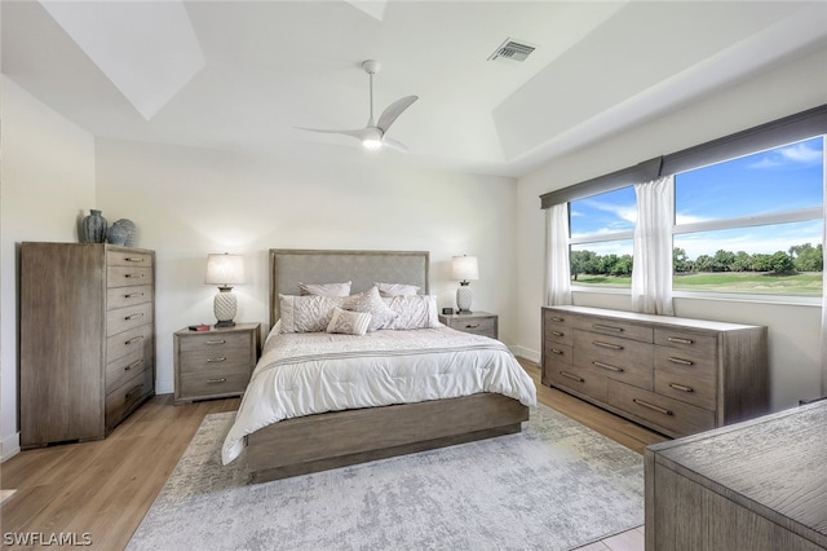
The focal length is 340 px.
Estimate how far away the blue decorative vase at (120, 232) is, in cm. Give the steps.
Endpoints: (106, 232), (137, 232)
Actual span: about 29.3 cm
Span in pixels = 137 - 106 = 31 px
Distance from the camera = focal length * actual span / span in pixels = 340 * 29.3 / 31 = 321.4 cm
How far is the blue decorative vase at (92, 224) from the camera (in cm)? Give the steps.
Endpoints: (94, 209), (94, 243)
Actual span: about 31.1 cm
Span in pixels = 243 - 209 = 34 px
Distance from the camera = focal length * actual span / span in pixels = 340 * 31.1 / 34 = 311.0 cm
